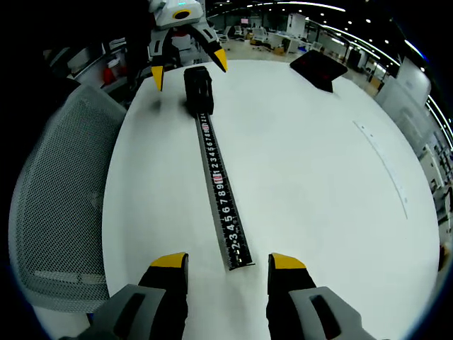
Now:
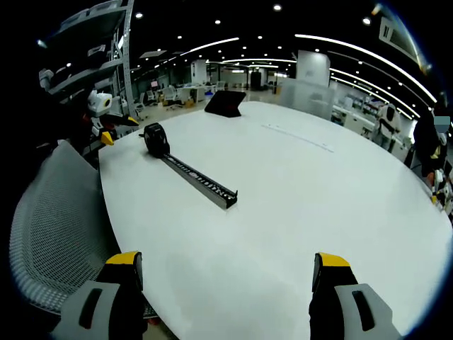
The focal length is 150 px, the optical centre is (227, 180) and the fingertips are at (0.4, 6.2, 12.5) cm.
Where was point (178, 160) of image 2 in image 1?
[212, 130]
